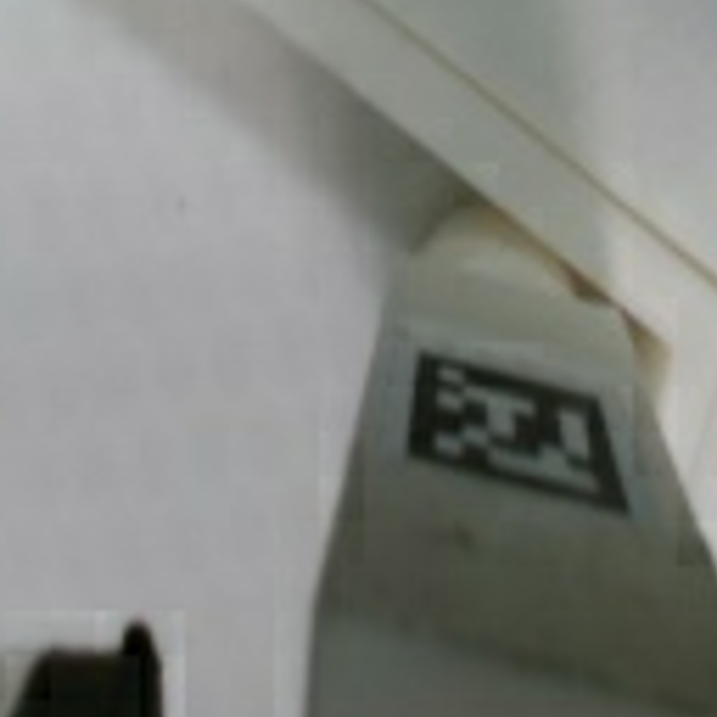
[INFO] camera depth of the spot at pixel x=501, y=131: 11.5 cm
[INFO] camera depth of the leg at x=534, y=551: 6.3 cm
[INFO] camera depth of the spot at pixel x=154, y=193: 15.0 cm
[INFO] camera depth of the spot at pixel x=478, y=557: 6.2 cm
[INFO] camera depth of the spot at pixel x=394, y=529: 6.3 cm
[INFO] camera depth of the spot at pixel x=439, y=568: 6.0 cm
